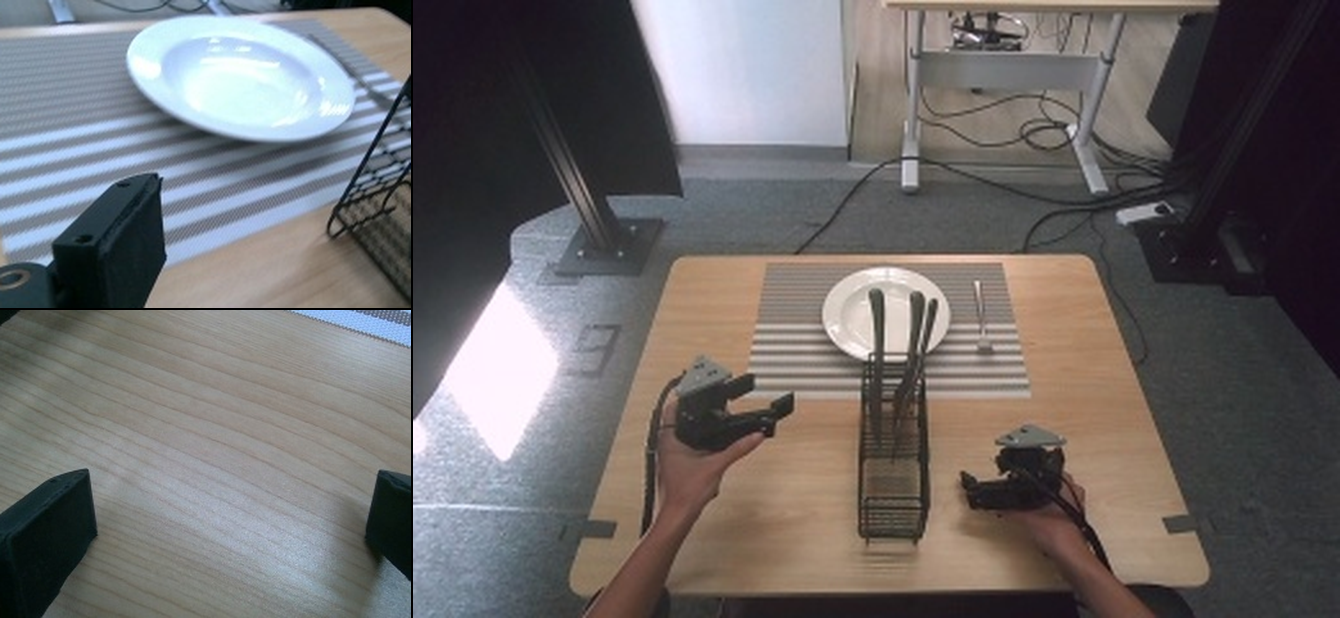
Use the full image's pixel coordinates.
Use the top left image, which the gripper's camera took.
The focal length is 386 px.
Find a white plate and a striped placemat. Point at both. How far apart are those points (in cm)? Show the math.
White plate: at (243, 73), depth: about 40.1 cm
Striped placemat: at (39, 126), depth: about 29.9 cm
Difference in the image plane: about 17.2 cm
Depth difference = 40.1 - 29.9 = 10.2 cm
Straight-line distance = sqrt(difference in the image plane^2 + depth difference^2) = sqrt(17.2^2 + 10.2^2) = 20.0 cm
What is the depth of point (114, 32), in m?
0.418
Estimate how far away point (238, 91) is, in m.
0.379
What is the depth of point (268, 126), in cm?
31.6
